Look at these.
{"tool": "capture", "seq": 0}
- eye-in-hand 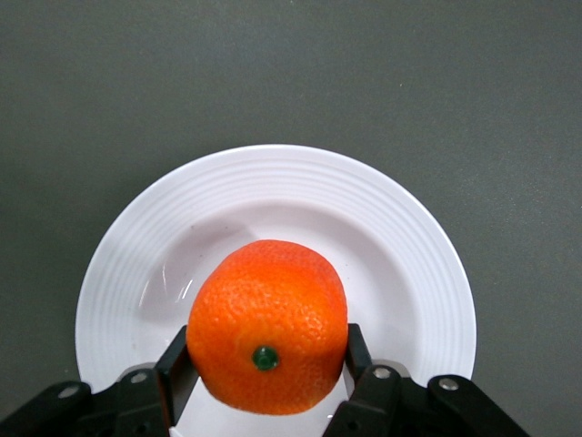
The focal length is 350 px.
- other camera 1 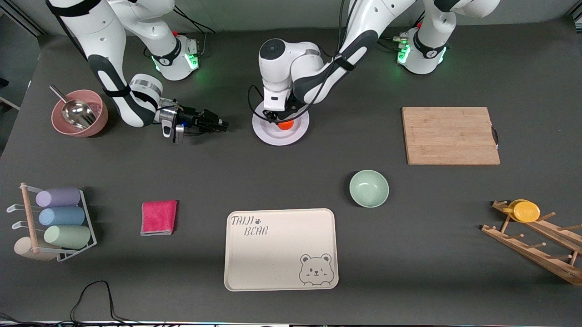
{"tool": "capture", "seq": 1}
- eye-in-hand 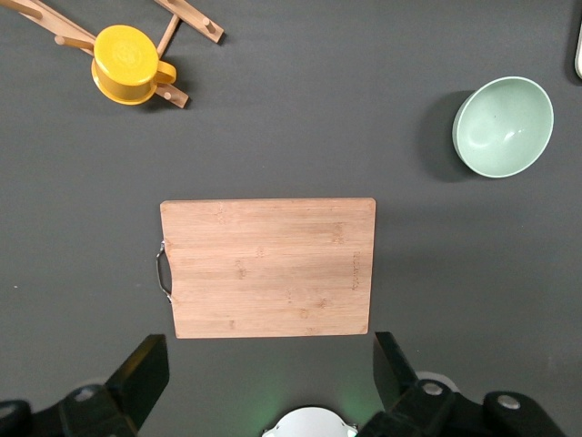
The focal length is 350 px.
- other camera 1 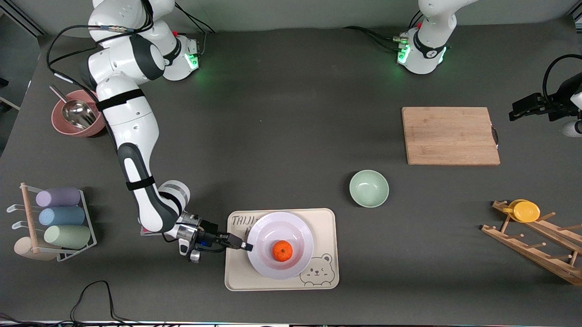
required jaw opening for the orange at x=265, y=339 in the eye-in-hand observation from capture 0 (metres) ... 0.06
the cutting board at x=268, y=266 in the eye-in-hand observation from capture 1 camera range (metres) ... 0.57
